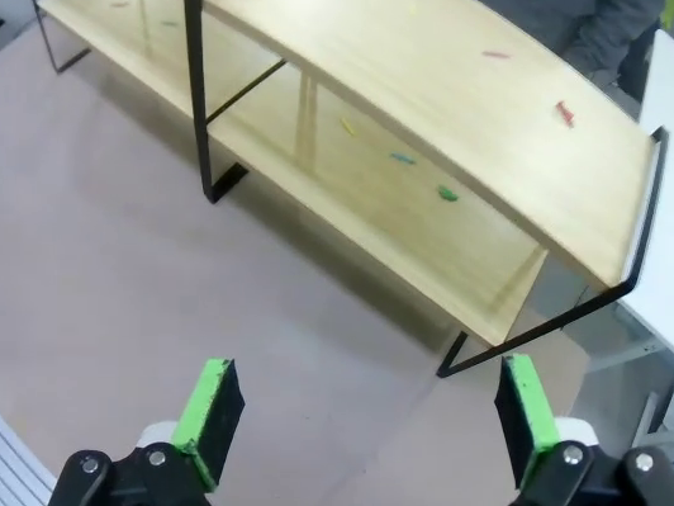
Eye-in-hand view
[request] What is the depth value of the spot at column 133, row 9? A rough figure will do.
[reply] around 0.55 m
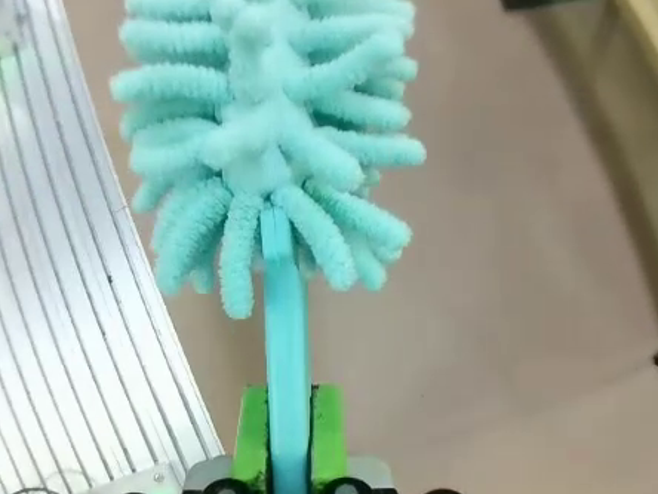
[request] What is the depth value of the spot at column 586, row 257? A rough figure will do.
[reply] around 0.48 m
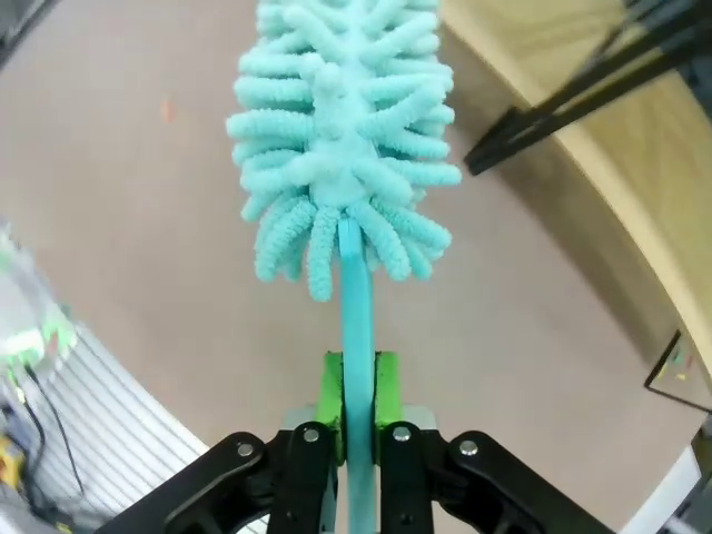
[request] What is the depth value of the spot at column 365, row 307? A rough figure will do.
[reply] around 0.11 m
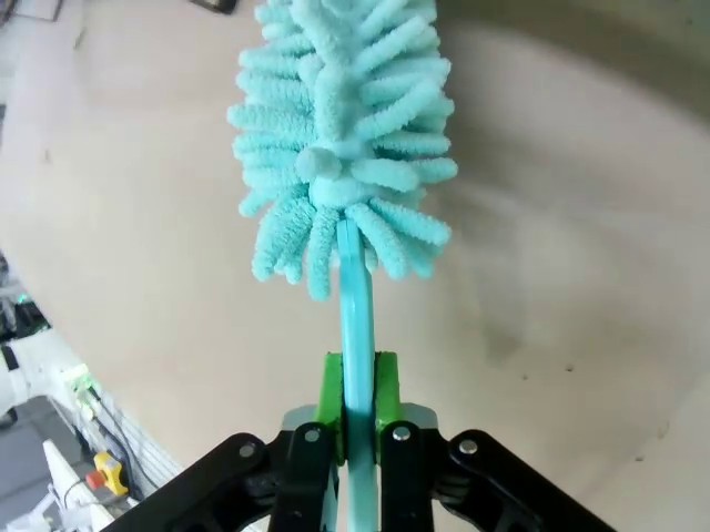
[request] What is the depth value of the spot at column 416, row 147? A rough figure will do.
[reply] around 0.11 m
